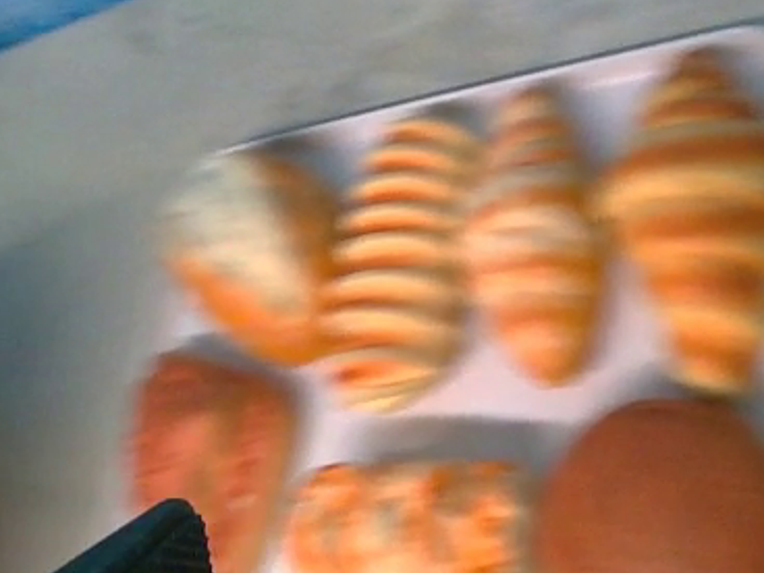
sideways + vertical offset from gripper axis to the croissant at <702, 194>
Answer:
The in-plane displacement from the gripper axis to the croissant at <702, 194> amounts to 7.1 cm to the right and 4.4 cm down.
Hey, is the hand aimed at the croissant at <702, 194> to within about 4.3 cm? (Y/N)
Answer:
N
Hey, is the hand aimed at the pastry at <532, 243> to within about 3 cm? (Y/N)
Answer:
N
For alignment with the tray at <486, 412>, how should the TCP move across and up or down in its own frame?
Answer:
In the gripper's own frame, pointing the fingers straight at the tray at <486, 412> calls for a shift of 1.0 cm to the left and 15.5 cm down.
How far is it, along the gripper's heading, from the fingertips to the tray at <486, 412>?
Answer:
22.1 cm more.
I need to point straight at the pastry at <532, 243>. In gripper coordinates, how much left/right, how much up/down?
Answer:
The alignment correction needed for the pastry at <532, 243> in the gripper's own frame is 0.9 cm to the right and 7.6 cm down.
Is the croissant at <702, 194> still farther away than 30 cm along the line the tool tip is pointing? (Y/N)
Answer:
N
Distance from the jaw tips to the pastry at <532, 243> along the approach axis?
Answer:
23.0 cm more.
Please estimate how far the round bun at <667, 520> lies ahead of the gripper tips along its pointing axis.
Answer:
Approx. 12.4 cm.
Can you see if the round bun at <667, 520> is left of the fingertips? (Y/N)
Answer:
N
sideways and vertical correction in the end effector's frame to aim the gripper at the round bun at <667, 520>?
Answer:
It's 5.1 cm to the right and 12.2 cm down.
